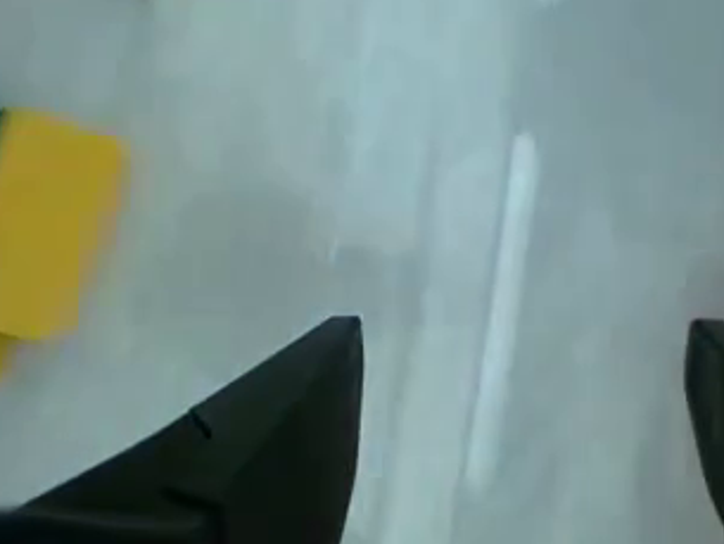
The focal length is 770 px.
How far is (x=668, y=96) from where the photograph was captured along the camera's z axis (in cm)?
27.4

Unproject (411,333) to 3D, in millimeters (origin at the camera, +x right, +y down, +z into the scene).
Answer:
(18, 21, 267)

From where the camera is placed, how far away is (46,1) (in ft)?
0.813

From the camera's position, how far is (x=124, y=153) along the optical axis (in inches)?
9.13

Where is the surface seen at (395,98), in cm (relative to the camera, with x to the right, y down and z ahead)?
(1.2, -5.9, 26.2)

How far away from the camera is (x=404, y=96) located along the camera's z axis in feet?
0.861

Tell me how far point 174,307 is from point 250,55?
0.085 m

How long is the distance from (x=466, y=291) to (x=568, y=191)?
0.170ft

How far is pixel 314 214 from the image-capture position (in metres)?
0.261

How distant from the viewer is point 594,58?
27.0 cm

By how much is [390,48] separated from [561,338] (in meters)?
0.118

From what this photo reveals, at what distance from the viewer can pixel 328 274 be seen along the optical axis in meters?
0.263

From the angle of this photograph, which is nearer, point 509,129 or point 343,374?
point 343,374

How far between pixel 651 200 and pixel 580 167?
0.031 metres

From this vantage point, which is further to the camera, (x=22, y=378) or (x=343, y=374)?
(x=22, y=378)

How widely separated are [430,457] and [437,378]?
1.07 inches

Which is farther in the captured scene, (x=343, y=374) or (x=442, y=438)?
(x=442, y=438)

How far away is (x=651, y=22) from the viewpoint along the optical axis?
10.69 inches

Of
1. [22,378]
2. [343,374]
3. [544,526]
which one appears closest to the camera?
[343,374]

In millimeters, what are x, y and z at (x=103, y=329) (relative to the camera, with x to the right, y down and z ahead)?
(-80, 17, 255)

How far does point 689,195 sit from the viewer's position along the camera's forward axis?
0.908ft

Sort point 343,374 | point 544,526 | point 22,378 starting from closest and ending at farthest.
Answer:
point 343,374, point 22,378, point 544,526

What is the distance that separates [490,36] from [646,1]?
0.063m
